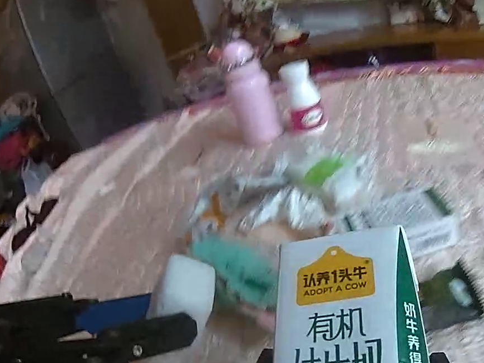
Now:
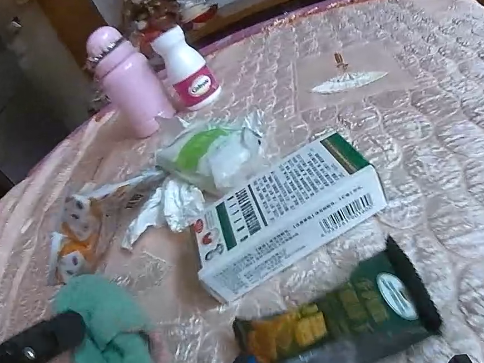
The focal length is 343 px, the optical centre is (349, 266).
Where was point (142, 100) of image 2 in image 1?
[262, 116]
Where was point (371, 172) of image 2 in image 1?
[454, 219]
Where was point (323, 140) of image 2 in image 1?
[423, 191]
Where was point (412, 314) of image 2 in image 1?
[468, 304]
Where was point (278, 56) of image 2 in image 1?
[378, 108]
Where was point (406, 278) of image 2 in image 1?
[467, 284]
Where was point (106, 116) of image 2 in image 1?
[200, 113]
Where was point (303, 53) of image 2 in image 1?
[399, 111]
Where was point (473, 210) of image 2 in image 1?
out of view
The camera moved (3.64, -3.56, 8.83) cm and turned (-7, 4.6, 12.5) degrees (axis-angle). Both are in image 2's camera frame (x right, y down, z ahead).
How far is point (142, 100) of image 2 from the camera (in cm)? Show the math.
Same point in image 1: (262, 116)
Lens distortion: too large to triangulate
Estimated depth ≈ 32.9 cm
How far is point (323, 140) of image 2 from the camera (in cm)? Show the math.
Same point in image 1: (423, 191)
Lens distortion: too large to triangulate
Estimated depth ≈ 18.4 cm
